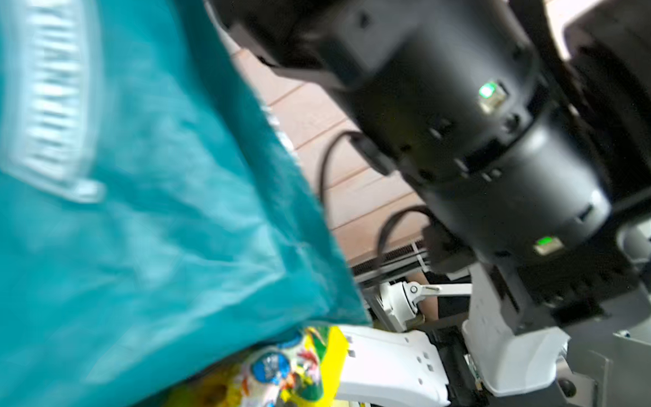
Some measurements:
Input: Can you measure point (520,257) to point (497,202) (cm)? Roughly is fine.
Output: Roughly 3 cm
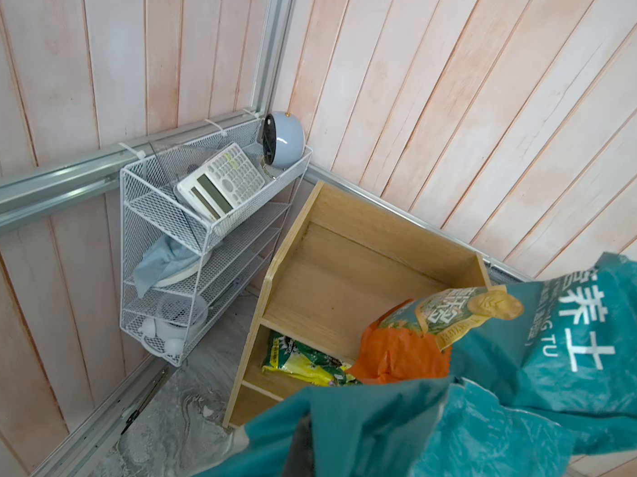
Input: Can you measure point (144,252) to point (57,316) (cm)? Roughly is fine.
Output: Roughly 12 cm
